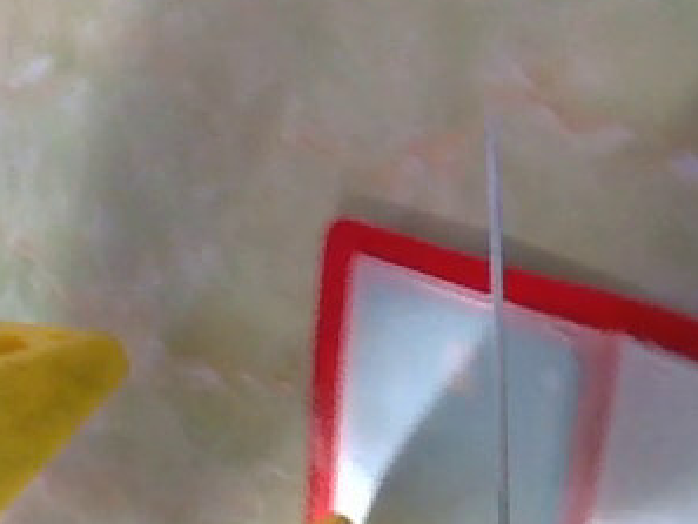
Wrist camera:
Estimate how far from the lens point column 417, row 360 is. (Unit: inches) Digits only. 7.6
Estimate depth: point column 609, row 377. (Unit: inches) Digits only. 6.1
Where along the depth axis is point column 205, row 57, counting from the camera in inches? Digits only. 9.6
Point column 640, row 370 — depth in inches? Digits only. 5.9
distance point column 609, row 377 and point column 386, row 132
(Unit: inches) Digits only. 2.9
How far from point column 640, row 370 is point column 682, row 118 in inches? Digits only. 1.7
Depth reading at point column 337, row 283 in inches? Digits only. 8.3
